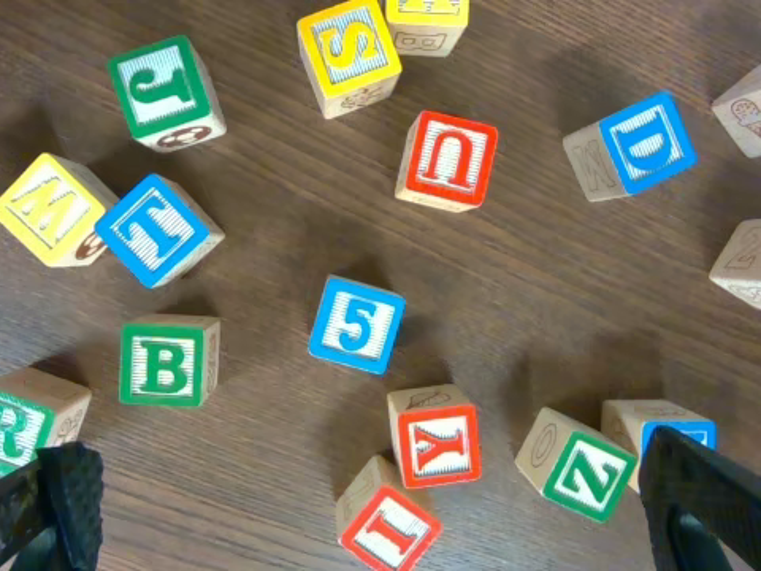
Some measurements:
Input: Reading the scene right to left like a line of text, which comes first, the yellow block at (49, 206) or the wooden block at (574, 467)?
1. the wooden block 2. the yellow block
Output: 1.
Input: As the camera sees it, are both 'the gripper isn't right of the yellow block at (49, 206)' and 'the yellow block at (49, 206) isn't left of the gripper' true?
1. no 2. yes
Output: 1.
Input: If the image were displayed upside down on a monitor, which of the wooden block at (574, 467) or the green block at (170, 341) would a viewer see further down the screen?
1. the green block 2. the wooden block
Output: 1.
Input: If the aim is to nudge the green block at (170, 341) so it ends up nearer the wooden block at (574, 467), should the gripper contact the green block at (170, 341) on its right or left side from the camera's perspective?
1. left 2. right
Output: 1.
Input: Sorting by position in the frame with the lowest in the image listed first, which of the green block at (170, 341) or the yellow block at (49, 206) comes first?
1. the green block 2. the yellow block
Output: 1.
